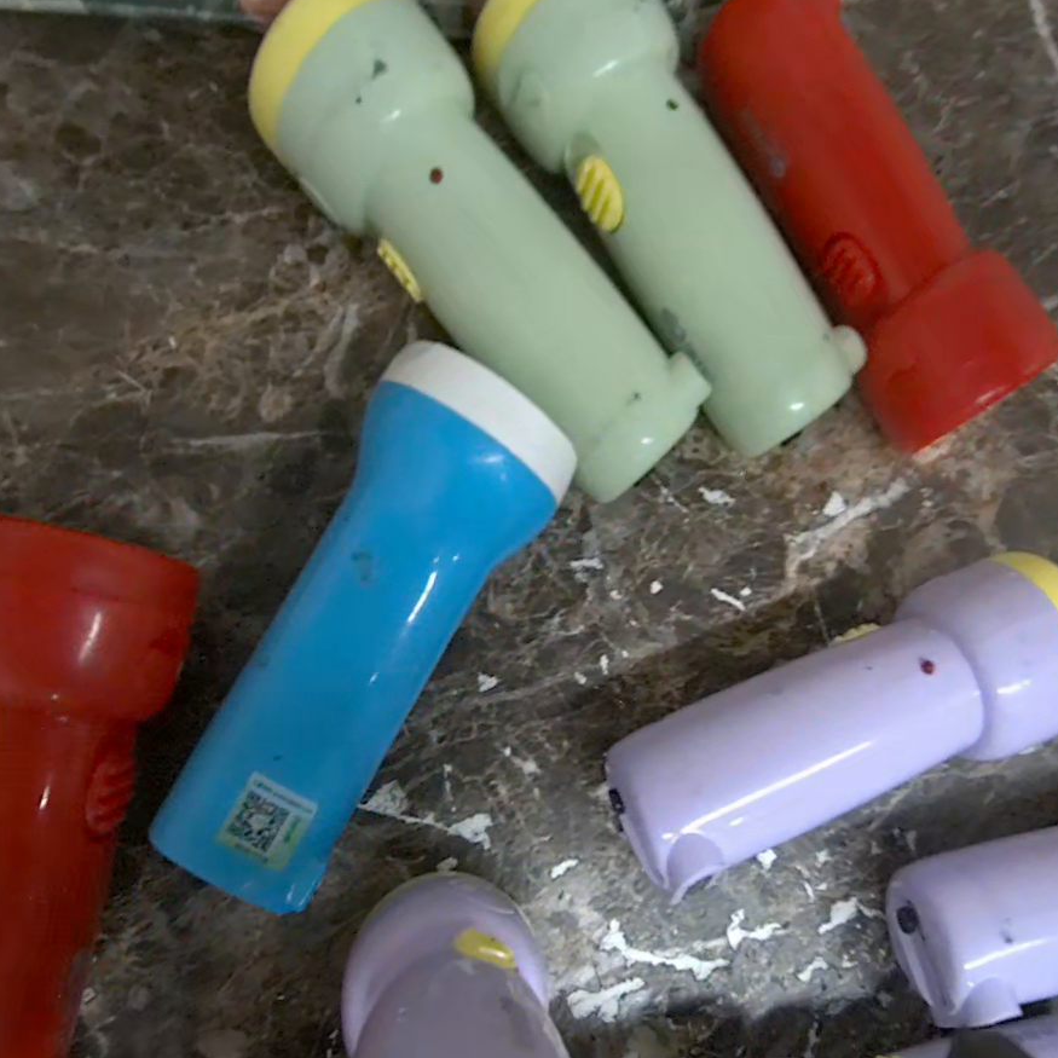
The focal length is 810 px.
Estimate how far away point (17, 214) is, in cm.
19.8
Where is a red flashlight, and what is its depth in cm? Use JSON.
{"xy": [940, 304], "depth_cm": 20.1}
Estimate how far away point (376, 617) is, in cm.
17.1
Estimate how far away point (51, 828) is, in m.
0.159
